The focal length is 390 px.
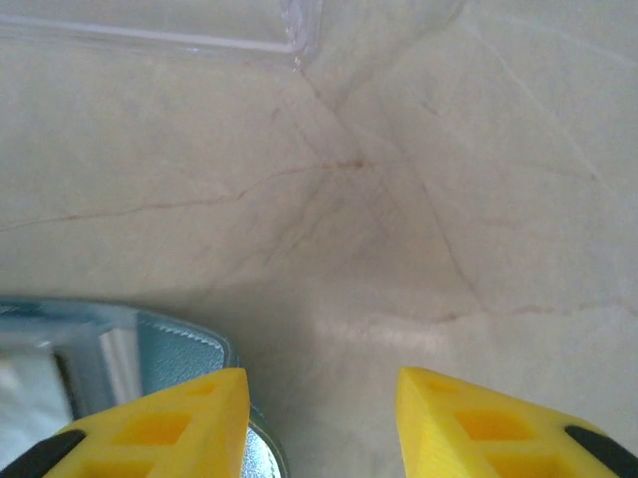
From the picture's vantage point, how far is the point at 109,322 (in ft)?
0.442

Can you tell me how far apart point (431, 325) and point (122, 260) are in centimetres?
10.3

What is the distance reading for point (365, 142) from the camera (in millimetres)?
108

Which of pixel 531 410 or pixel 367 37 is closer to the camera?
pixel 531 410

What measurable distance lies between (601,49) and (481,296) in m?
0.069

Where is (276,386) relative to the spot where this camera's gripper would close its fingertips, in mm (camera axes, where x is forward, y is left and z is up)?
(43, 15, -16)

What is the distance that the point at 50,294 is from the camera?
0.458ft

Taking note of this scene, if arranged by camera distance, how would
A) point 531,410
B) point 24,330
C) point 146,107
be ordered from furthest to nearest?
point 24,330
point 146,107
point 531,410

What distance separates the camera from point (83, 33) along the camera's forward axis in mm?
111

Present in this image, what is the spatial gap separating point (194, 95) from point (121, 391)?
0.344 feet

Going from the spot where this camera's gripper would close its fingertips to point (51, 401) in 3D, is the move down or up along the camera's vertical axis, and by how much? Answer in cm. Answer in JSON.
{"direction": "down", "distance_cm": 2.2}

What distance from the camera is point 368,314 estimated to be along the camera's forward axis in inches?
4.83

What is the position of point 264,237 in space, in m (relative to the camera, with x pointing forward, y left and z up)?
(0.121, 0.015, 0.001)

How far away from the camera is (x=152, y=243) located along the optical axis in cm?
12.7

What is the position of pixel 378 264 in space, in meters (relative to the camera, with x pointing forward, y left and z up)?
(0.117, -0.019, -0.007)

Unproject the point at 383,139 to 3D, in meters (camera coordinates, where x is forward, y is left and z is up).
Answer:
(0.107, -0.019, 0.027)

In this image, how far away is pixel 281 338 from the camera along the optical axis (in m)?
0.130

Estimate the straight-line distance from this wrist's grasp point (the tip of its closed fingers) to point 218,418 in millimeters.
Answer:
30

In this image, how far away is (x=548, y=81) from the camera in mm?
97

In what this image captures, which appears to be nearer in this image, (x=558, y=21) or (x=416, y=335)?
(x=558, y=21)

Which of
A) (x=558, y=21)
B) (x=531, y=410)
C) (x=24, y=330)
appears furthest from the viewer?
(x=24, y=330)

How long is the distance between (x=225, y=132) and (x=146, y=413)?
76 mm

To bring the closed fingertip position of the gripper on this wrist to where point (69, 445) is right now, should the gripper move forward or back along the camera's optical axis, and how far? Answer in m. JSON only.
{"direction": "back", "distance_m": 0.033}

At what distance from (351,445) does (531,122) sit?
11.8 cm

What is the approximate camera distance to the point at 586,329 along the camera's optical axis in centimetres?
11.3

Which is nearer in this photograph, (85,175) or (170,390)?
(170,390)

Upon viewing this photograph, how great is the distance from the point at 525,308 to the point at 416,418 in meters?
0.059
